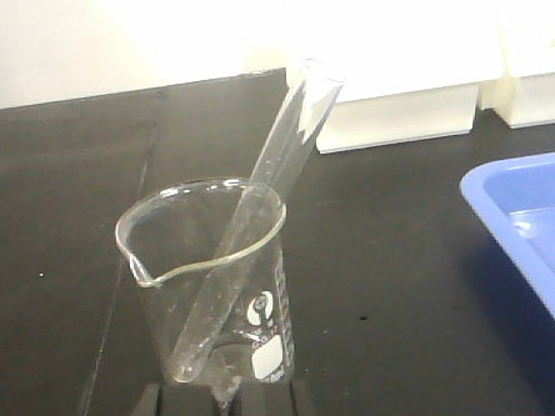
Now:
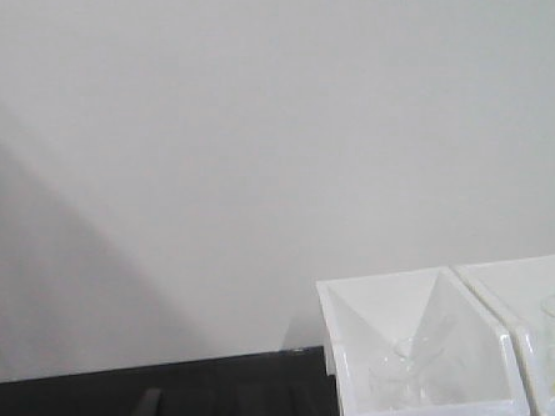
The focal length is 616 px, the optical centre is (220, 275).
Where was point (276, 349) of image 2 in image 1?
[235, 73]
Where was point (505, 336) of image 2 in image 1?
out of view
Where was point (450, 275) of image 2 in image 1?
out of view
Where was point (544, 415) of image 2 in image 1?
[517, 75]
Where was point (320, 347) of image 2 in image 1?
[282, 69]
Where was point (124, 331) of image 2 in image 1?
[65, 56]
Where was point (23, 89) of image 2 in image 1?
out of view
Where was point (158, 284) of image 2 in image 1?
out of view
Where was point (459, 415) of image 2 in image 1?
[426, 80]
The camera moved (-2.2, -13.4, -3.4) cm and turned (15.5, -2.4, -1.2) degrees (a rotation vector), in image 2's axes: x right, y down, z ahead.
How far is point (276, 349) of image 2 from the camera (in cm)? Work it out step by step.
Same point in image 1: (235, 73)
Lens distortion: small
Without the rotation = (235, 73) rotated by (-15.5, 2.4, 1.2) degrees = (262, 247)
Shift in y = 247 − 349 = -102 px
Pixels from centre = 247 − 275 = -28 px
Depth = (focal length × move down − pixels from centre × move ahead) ÷ shift = (616 × (-13.4) − (-28) × (-3.4)) ÷ (-102) = (-8254.4 − 95.2) ÷ (-102) = -8349.6 ÷ (-102) = 81.9 cm
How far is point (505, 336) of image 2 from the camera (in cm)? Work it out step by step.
Same point in image 1: out of view, so can't triangulate
Depth ≈ 54.5 cm
